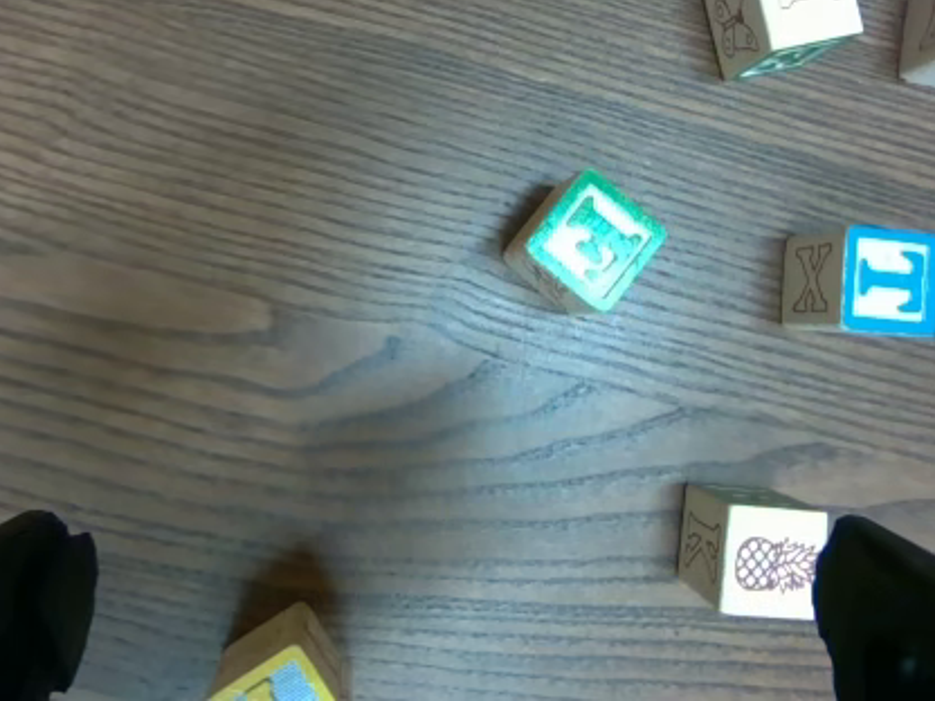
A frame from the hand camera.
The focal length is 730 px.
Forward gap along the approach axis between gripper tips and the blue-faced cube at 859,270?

About 0.121 meters.

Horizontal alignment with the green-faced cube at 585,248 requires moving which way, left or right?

Right.

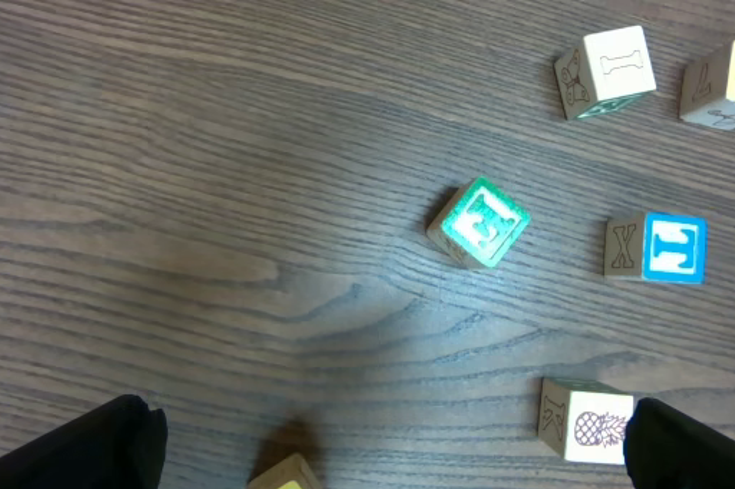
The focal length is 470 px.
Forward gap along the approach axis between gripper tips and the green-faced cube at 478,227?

About 0.117 meters.

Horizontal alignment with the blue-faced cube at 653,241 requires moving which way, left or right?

Right.

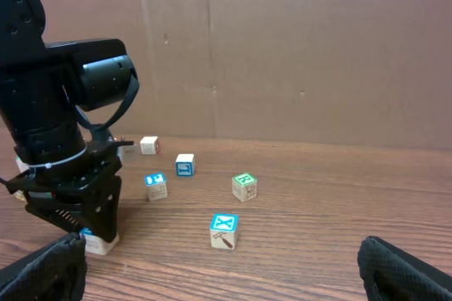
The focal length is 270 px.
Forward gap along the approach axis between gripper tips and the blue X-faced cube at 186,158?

About 0.369 meters.

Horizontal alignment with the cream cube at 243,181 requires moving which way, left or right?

Right.

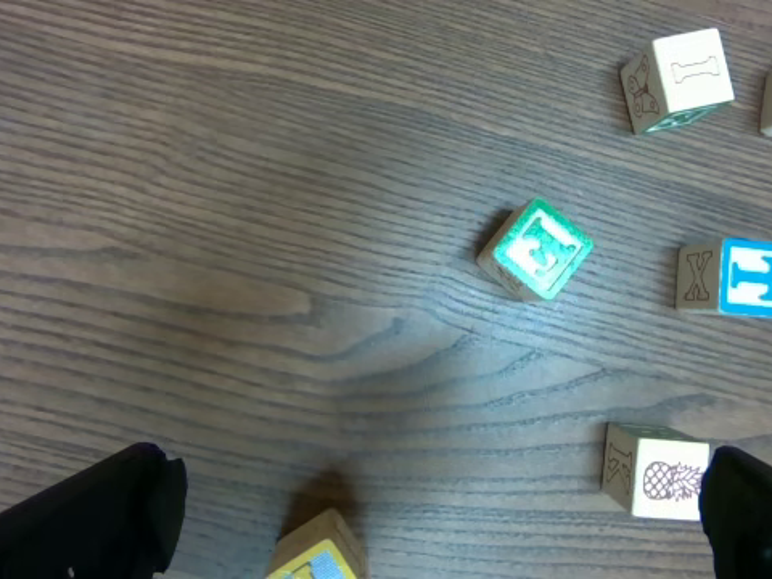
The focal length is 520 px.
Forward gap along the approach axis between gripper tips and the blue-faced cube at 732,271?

About 0.121 meters.

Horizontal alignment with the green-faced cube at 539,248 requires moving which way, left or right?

Right.

